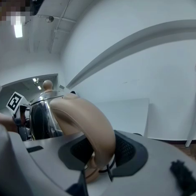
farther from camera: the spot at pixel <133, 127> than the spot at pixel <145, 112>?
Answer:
no
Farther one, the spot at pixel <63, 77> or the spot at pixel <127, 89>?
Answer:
the spot at pixel <63, 77>
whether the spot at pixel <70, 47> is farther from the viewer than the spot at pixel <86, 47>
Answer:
yes
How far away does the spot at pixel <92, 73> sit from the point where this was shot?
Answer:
120.6 centimetres
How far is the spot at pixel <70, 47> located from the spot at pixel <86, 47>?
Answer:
82.8 centimetres
